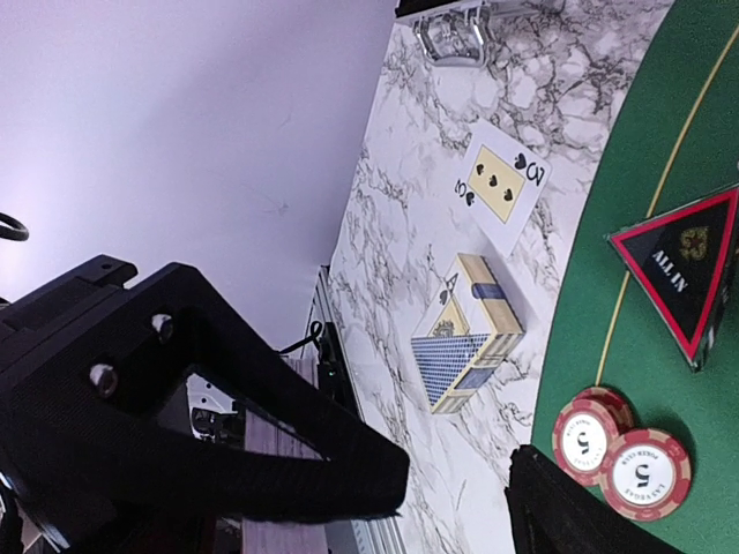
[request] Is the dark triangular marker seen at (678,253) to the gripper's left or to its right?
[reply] Right
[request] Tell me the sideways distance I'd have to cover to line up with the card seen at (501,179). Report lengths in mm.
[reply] Right: 89 mm
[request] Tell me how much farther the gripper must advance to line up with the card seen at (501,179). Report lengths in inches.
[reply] About 6.9 in
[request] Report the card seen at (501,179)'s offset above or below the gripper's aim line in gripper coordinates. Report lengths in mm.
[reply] Up: 38 mm
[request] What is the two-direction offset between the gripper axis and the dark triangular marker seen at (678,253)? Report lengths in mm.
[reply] Right: 113 mm and up: 45 mm
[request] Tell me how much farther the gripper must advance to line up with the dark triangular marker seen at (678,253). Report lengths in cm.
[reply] About 4.1 cm
